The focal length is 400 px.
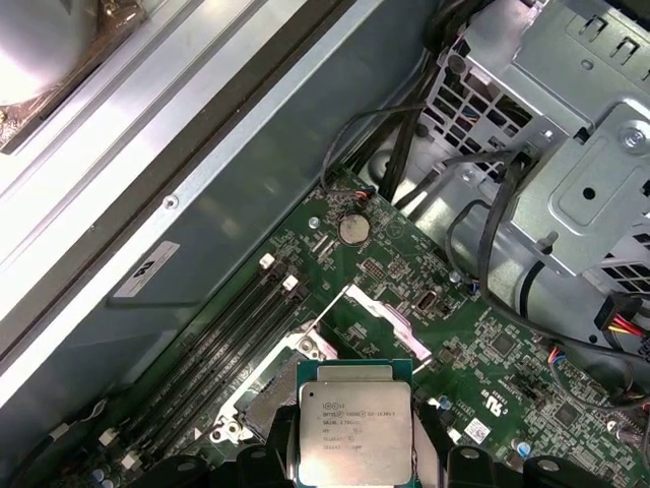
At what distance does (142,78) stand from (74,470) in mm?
282

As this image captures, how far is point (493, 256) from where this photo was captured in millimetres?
280

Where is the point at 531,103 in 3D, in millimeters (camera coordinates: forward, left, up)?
(198, -103, 73)

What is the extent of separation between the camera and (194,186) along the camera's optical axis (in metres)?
0.127

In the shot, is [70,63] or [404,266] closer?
[404,266]

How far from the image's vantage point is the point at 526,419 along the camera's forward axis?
0.840 feet

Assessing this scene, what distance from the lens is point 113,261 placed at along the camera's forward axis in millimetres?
124

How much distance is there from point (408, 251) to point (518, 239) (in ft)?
0.272

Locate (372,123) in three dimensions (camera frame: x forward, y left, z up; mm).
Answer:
(277, -34, 87)

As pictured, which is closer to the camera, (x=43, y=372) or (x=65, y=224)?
(x=43, y=372)

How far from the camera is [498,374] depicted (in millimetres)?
260

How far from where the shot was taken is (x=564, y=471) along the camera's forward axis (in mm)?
97

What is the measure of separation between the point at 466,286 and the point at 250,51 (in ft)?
0.772

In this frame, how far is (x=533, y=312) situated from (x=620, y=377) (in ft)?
0.234

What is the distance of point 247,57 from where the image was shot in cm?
30.6

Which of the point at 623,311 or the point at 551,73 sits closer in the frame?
the point at 551,73

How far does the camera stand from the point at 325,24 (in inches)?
5.14
